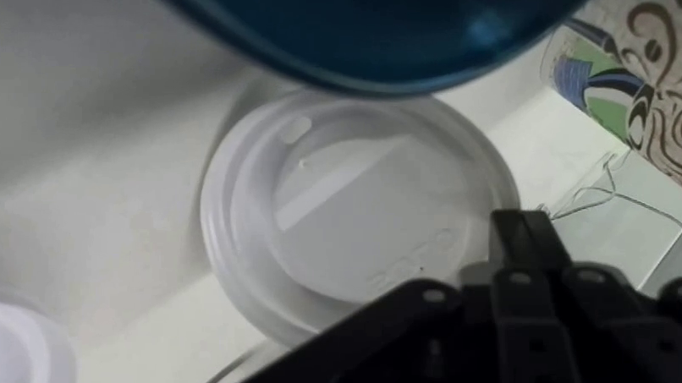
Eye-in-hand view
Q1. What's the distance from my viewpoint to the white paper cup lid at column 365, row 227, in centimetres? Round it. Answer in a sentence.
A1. From the lens, the white paper cup lid at column 365, row 227 is about 18 centimeters away.

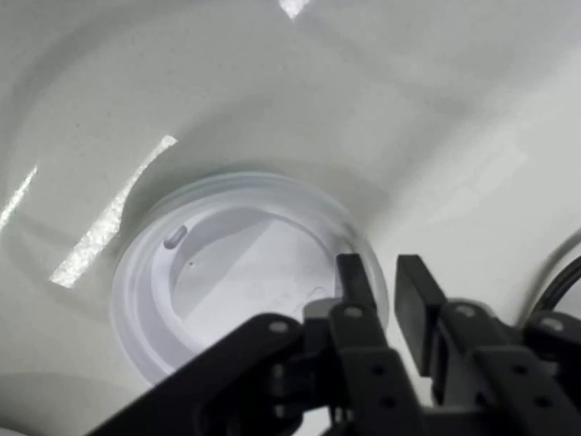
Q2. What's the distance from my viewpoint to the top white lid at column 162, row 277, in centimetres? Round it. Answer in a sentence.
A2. From the lens, the top white lid at column 162, row 277 is about 20 centimeters away.

